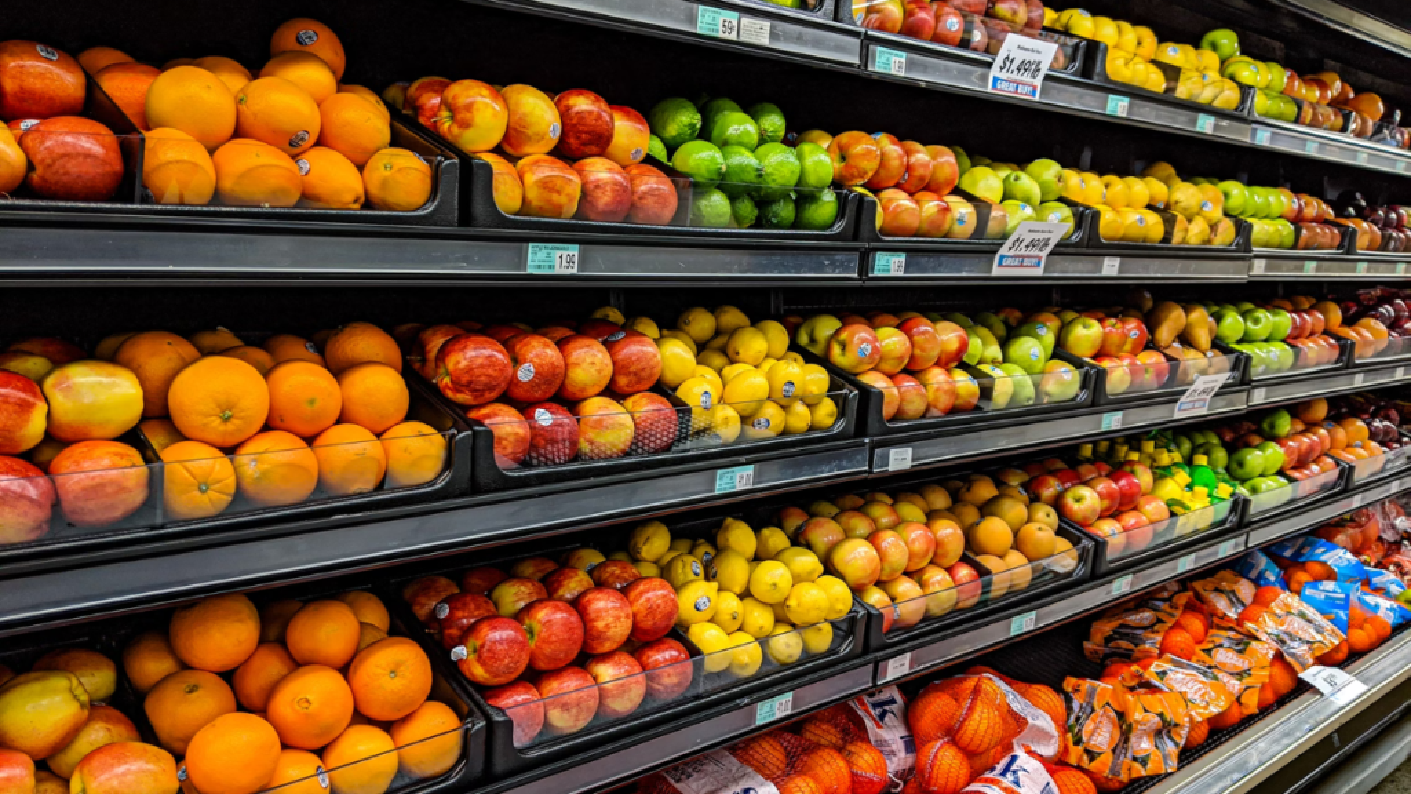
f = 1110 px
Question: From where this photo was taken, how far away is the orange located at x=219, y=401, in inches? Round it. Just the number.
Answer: 34

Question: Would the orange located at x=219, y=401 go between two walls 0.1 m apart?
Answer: Yes

